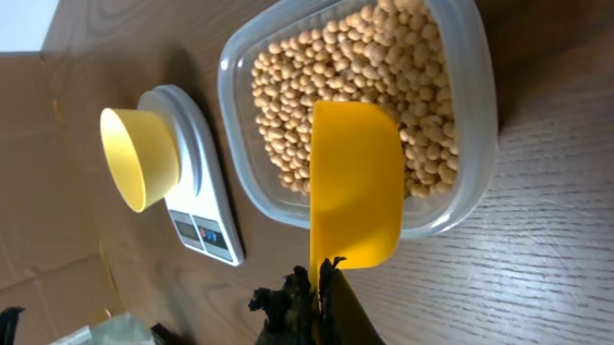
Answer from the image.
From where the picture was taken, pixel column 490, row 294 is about two hundred eleven millimetres away.
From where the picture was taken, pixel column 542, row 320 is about one hundred ninety-three millimetres away.
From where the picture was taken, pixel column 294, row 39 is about one hundred ninety-six millimetres away.
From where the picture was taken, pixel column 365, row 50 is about one hundred seventy-three millimetres away.
